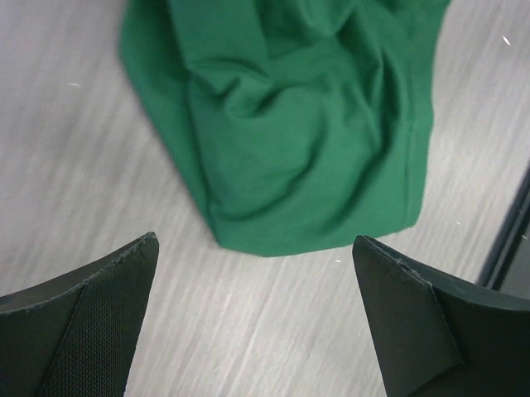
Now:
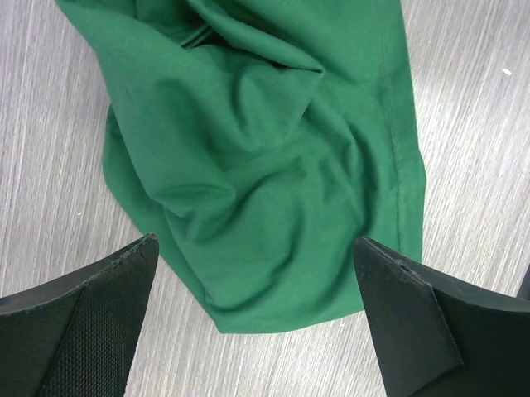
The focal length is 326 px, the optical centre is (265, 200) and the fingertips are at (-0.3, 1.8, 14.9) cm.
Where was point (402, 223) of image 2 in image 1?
[411, 158]
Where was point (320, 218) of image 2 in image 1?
[340, 135]
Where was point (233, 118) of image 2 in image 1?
out of view
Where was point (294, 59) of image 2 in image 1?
out of view
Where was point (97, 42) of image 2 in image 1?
out of view
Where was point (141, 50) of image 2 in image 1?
out of view
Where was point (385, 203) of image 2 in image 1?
[402, 129]
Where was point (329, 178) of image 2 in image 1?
[350, 99]
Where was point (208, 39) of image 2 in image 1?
out of view
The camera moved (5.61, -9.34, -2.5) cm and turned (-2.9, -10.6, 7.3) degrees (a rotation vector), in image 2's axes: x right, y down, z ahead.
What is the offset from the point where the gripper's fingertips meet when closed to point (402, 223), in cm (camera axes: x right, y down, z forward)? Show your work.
Match in image 1: (411, 158)
Lens distortion: small
Without the rotation = (411, 158) rotated by (2.9, 10.6, -7.3) degrees = (484, 111)
Parallax in y = 111 - 223 = -112 px
Pixels from centre = 111 - 200 = -89 px
Depth = (focal length * move down - pixels from centre * move ahead) / parallax = (326 * (-9.34) - (-89) * (-2.5)) / (-112) = (-3044.84 - 222.5) / (-112) = -3267.34 / (-112) = 29.2 cm
Right of the camera = (x - centre x) * depth / focal length = (402 - 265) * 29.2 / 326 = 12.3 cm
Down from the camera = (y - centre y) * depth / focal length = (223 - 200) * 29.2 / 326 = 2.1 cm
Offset = (right, down, depth) - fingertips = (12.3, 2.1, 29.2) - (-0.3, 1.8, 14.9) = (12.6, 0.3, 14.3) cm
Is that point where the fingertips would close? no
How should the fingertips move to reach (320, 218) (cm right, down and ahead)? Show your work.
Match in image 1: (340, 135)
Lens distortion: small
Without the rotation = (340, 135) rotated by (2.9, 10.6, -7.3) degrees = (397, 99)
Parallax in y = 99 - 218 = -119 px
Pixels from centre = 99 - 200 = -101 px
Depth = (focal length * move down - pixels from centre * move ahead) / parallax = (326 * (-9.34) - (-101) * (-2.5)) / (-119) = (-3044.84 - 252.5) / (-119) = -3297.34 / (-119) = 27.7 cm
Right of the camera = (x - centre x) * depth / focal length = (320 - 265) * 27.7 / 326 = 4.7 cm
Down from the camera = (y - centre y) * depth / focal length = (218 - 200) * 27.7 / 326 = 1.5 cm
Offset = (right, down, depth) - fingertips = (4.7, 1.5, 27.7) - (-0.3, 1.8, 14.9) = (5.0, -0.3, 12.8) cm
Is that point where the fingertips would close? no
